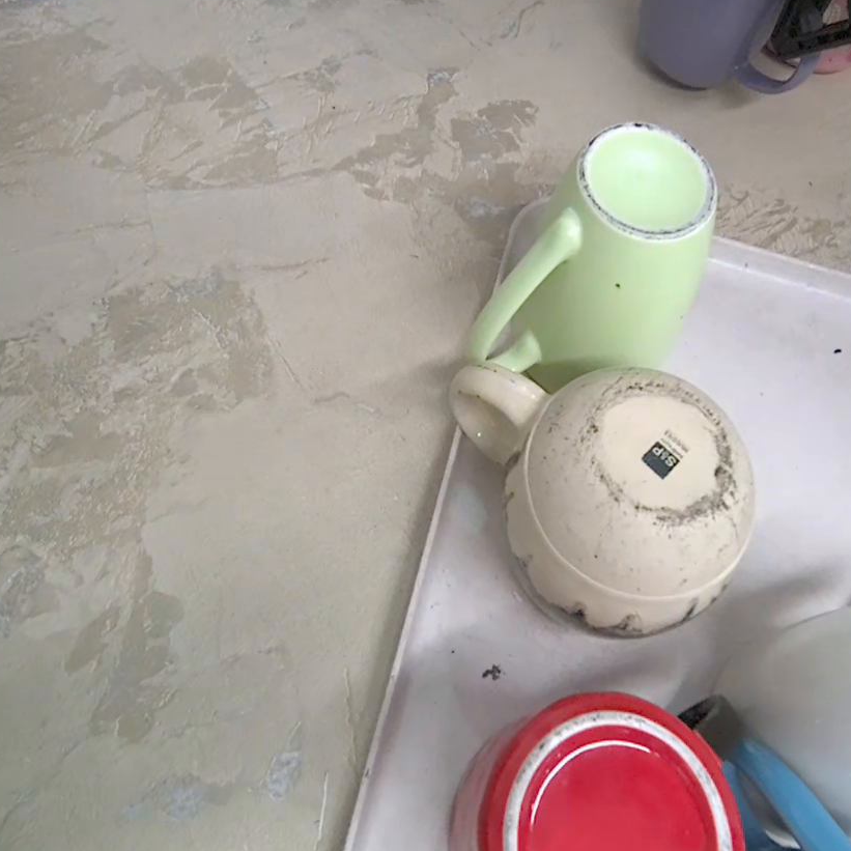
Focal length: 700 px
open gripper how much for the cream mug near (620, 454)? 9 cm
In three-dimensional space, how far apart are the tray near (841, 368) and the cream mug near (620, 454)? 21 cm
From where this photo was taken, how far away is the cream mug near (620, 454)? 25 cm
What's the camera's distance to the tray? 39 cm
